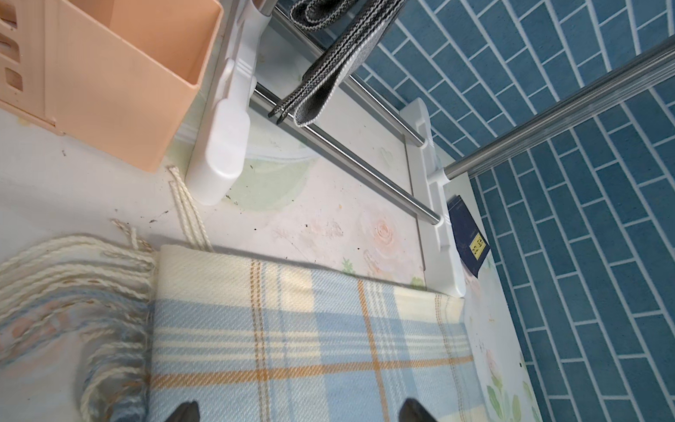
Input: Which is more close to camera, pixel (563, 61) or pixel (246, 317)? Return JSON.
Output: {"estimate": "pixel (246, 317)"}
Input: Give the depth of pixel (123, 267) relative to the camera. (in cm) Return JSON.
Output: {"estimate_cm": 17.1}
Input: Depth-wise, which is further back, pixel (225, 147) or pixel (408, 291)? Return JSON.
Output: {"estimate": "pixel (408, 291)"}
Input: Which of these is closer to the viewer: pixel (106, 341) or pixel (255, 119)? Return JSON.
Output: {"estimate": "pixel (106, 341)"}
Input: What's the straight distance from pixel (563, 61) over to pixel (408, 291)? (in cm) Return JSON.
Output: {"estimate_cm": 56.2}
